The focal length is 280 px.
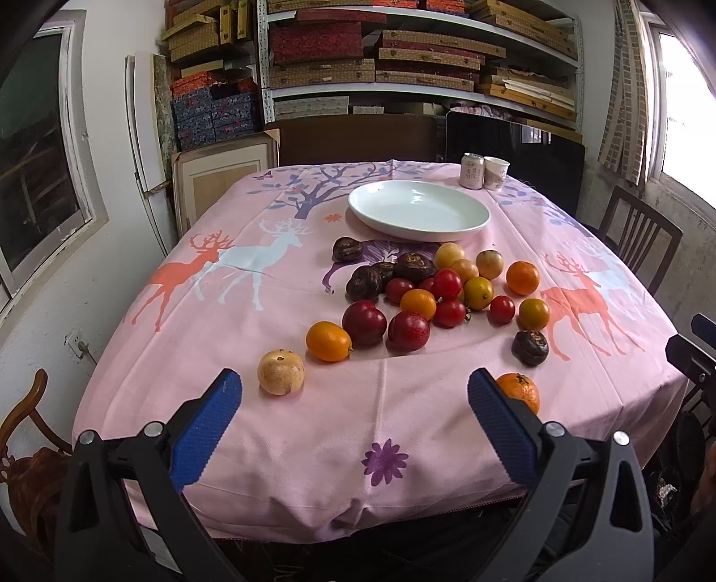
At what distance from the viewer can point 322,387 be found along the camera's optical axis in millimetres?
221

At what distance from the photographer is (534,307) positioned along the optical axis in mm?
254

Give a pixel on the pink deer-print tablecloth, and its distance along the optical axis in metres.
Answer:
(269, 287), 0.329 metres

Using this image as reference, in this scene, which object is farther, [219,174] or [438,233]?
[219,174]

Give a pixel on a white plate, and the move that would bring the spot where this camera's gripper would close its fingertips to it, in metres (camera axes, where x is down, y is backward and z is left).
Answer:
(419, 209), offset (-0.199, -0.373, -0.126)

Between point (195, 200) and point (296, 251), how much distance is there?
50.79 inches

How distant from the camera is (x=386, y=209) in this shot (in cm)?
50.0

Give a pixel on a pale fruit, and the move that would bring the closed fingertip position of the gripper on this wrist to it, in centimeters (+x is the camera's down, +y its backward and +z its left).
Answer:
[281, 373], offset (2.6, -7.4, 5.7)

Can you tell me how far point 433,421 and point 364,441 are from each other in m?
0.053

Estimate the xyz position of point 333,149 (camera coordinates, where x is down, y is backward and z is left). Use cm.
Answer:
(-74.8, -127.9, 10.8)

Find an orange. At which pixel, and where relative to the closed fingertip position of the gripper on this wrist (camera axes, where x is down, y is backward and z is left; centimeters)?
(328,341), offset (0.5, -10.2, 2.2)

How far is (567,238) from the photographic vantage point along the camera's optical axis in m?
0.426

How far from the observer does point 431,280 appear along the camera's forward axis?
293 mm

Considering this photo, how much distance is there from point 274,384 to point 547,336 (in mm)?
283

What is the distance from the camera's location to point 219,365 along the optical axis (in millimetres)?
234

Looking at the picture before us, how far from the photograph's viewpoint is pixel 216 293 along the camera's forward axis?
1.037ft

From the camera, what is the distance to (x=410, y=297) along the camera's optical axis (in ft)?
0.893

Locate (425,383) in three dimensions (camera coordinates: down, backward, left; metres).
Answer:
(0.071, -0.207, -0.057)

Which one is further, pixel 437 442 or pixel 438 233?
pixel 438 233

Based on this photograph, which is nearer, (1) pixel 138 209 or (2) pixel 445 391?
(2) pixel 445 391

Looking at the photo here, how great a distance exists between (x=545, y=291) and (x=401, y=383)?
0.839 ft
